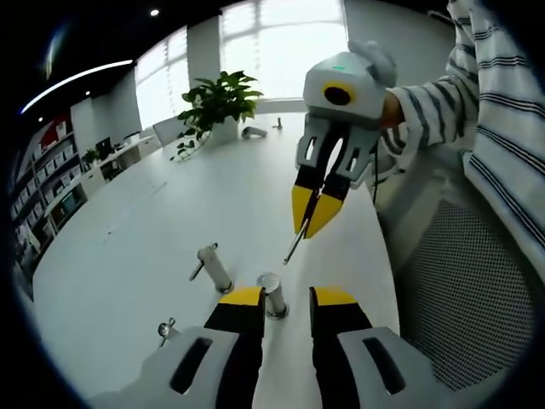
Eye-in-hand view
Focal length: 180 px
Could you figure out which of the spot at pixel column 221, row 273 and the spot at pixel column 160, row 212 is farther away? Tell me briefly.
The spot at pixel column 160, row 212, by depth.
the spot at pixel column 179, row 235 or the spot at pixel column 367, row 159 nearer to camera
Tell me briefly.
Should be the spot at pixel column 367, row 159.
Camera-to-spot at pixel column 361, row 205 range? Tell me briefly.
Roughly 0.323 metres from the viewpoint.
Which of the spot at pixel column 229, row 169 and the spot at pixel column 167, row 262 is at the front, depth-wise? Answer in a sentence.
The spot at pixel column 167, row 262 is closer to the camera.
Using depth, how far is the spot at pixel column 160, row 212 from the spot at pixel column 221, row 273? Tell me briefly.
Just about 0.281 metres.
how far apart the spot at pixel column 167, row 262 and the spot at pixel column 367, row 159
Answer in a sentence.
I'd say 0.305 metres.
